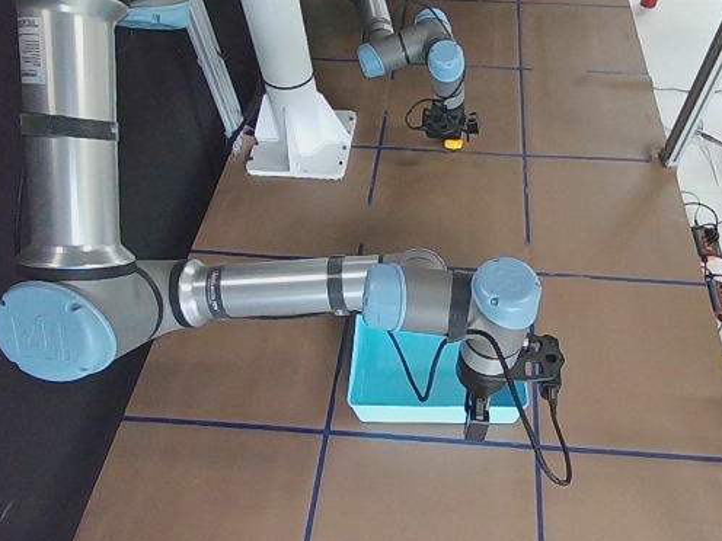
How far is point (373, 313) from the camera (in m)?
0.589
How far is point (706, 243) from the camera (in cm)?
138.0
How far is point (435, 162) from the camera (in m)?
1.453
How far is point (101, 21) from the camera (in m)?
0.554
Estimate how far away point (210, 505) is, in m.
0.951
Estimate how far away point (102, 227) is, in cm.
59.3
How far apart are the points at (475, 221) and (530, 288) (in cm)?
77.9
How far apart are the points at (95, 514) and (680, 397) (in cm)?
110.4
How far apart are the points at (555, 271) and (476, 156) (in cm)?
41.9
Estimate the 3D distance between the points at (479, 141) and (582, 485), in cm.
93.0
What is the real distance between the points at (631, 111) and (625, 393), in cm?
90.6
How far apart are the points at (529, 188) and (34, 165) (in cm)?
108.2
